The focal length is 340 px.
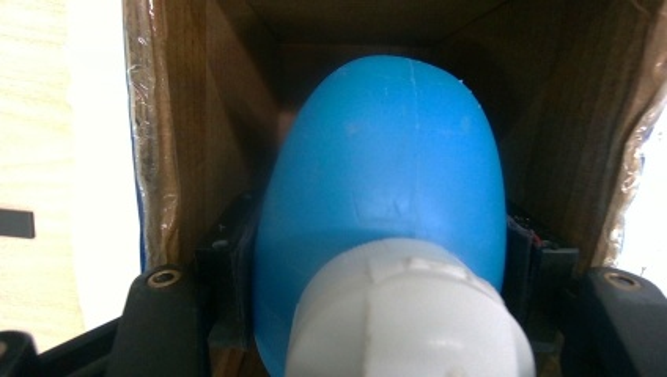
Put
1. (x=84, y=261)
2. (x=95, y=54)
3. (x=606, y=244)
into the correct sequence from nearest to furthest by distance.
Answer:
(x=606, y=244), (x=95, y=54), (x=84, y=261)

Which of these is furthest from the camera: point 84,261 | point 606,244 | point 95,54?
point 84,261

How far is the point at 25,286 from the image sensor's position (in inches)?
10.60

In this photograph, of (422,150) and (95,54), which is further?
(95,54)

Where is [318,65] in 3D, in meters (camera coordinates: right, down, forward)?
(-0.010, -0.080, 0.219)

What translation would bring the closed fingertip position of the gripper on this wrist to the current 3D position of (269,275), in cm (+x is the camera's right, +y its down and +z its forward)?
(-2.3, 1.1, -4.1)

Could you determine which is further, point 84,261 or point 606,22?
point 84,261

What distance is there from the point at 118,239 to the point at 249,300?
22.5 cm

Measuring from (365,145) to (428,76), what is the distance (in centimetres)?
2.2

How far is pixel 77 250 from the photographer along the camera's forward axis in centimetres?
25.7

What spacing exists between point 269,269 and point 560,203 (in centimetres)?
6.5

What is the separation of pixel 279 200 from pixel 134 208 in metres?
0.22

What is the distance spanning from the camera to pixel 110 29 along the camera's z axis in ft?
0.73

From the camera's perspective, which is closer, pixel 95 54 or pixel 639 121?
pixel 639 121

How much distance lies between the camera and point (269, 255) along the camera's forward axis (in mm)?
72

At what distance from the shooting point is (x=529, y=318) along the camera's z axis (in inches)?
2.88

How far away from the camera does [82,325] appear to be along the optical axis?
27.3 centimetres

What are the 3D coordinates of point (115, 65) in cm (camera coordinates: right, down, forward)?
(-14.7, -8.3, 22.7)

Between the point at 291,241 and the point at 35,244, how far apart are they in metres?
0.30

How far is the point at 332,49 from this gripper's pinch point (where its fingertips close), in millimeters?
141

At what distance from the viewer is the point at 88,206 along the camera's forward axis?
249 millimetres

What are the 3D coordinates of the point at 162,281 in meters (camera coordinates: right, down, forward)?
(-0.033, 0.018, 0.066)

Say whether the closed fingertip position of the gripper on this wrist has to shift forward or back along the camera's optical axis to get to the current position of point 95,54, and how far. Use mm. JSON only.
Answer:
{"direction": "forward", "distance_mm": 113}

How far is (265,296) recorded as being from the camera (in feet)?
0.24

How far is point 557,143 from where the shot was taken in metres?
0.08

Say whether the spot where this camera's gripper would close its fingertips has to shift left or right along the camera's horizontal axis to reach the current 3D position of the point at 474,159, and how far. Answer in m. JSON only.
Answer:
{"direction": "right", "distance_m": 0.019}
